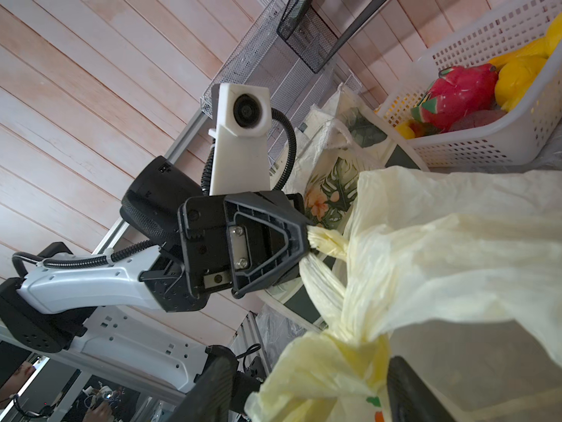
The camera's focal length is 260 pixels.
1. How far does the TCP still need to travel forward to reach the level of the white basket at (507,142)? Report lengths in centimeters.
24.7 centimeters
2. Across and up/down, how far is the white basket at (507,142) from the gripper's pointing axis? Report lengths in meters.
right: 0.240 meters / up: 0.033 meters
